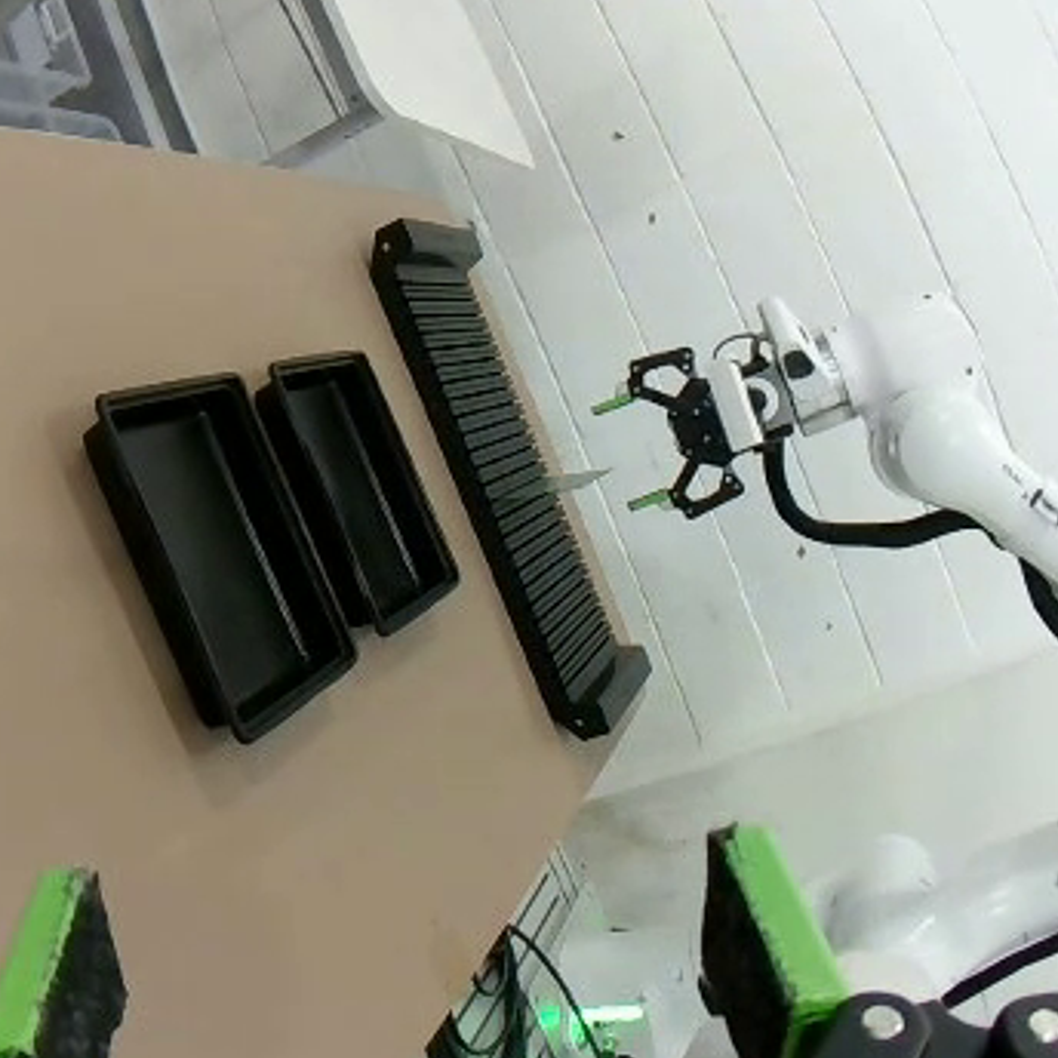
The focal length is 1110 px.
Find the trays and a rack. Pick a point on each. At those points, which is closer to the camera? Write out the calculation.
Trays: pixel (213, 561), depth ~ 61.8 cm
Rack: pixel (502, 475), depth ~ 99.1 cm
Compare the depths: 61.8 < 99.1
Closer: trays
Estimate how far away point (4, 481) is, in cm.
49.7
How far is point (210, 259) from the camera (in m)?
0.726
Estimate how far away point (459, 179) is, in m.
2.242
